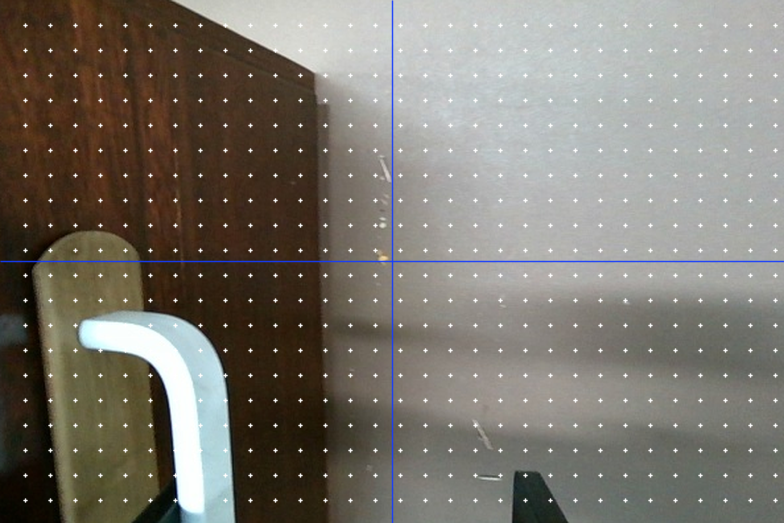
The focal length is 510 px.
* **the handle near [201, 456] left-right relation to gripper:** Left
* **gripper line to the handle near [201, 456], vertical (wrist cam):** Up by 2.5 cm
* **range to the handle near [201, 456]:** 12.3 cm
